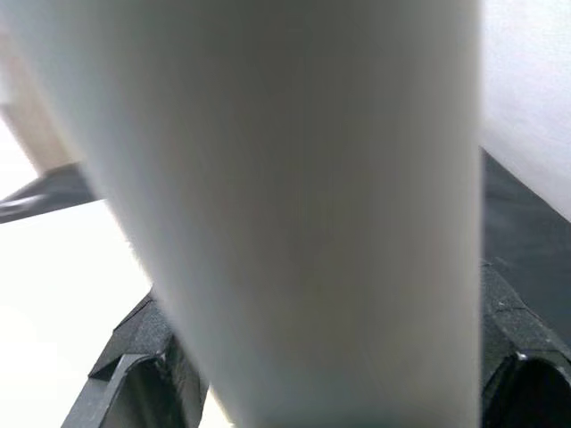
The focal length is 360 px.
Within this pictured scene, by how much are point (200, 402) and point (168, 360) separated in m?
0.015

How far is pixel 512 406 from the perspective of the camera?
6.3cm

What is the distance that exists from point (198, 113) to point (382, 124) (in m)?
0.022

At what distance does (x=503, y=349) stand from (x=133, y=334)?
65 mm

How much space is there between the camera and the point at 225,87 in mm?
41

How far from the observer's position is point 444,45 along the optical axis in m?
0.068

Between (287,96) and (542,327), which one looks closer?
(287,96)

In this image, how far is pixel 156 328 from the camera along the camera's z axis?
0.219 ft

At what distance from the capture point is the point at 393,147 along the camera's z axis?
47 mm

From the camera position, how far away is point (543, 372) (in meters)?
0.058

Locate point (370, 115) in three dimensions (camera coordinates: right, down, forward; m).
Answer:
(0.010, -0.012, 0.044)

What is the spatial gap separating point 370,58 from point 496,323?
0.051m

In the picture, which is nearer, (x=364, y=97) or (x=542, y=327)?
(x=364, y=97)

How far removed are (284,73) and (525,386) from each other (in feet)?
0.205

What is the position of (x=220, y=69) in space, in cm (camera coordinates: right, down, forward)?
(-0.7, -1.6, 4.0)

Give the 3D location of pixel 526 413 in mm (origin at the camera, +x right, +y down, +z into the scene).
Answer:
(41, 34, 62)

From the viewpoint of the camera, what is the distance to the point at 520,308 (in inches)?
2.64

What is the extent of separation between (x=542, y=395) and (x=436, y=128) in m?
0.047

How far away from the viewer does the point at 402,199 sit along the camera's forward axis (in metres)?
0.050

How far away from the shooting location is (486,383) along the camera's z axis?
0.209 ft
